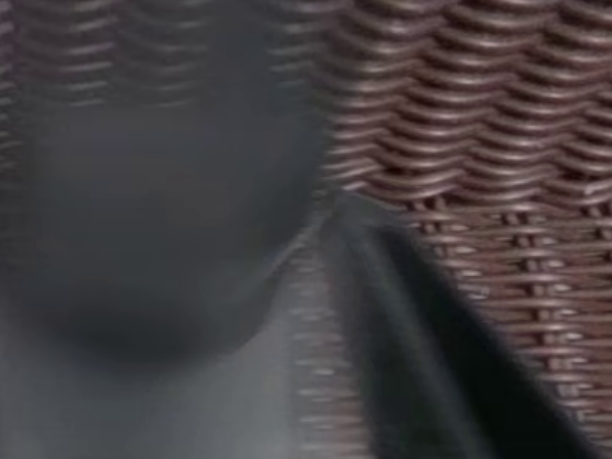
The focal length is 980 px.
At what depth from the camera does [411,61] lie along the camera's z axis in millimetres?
207

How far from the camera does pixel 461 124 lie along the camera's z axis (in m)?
0.230

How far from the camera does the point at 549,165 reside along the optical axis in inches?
9.77

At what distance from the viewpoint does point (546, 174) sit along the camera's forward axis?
250 millimetres

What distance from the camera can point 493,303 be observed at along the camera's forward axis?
0.246 metres

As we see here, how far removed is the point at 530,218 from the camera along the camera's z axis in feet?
0.840

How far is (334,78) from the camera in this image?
208mm

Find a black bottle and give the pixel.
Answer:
[146,208]

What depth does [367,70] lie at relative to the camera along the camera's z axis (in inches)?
8.13
